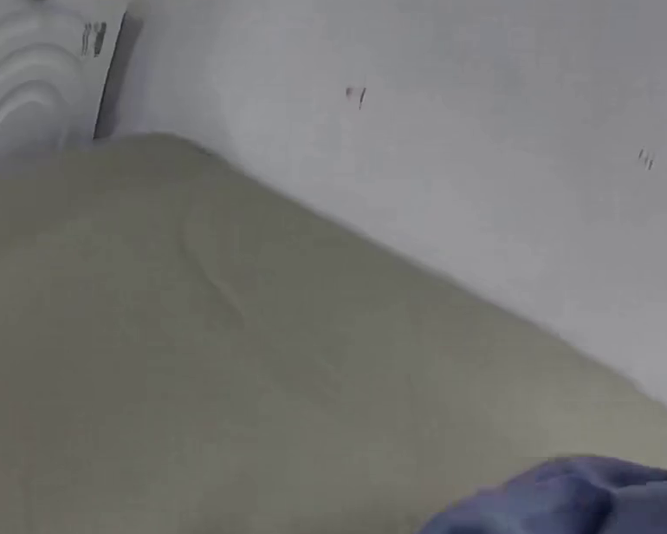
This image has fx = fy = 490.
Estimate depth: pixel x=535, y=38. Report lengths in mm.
Relative to the camera, pixel x=535, y=38 sits at a depth of 969 mm.
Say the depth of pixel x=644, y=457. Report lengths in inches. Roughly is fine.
In camera coordinates, pixel x=644, y=457 has a depth of 29 in.
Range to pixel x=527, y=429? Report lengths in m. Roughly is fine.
In this image, the depth of pixel x=527, y=429 is roughly 0.66 m.
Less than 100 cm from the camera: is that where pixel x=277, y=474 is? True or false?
true
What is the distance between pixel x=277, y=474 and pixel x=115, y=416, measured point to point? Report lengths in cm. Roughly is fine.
From pixel x=277, y=474 to pixel x=115, y=416 it is 17 cm.
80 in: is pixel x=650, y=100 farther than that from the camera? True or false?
false
